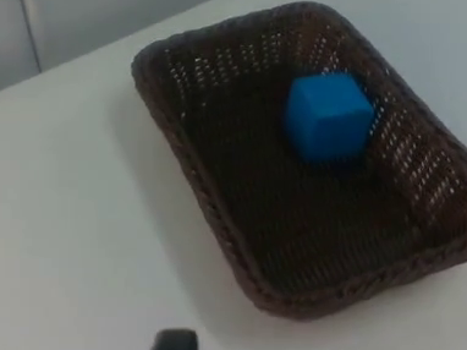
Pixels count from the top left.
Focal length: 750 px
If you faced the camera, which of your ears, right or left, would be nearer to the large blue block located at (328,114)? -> left
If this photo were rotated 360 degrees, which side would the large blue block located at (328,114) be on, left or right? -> right
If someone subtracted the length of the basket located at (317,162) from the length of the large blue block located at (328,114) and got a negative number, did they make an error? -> no
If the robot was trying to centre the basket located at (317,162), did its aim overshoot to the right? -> no
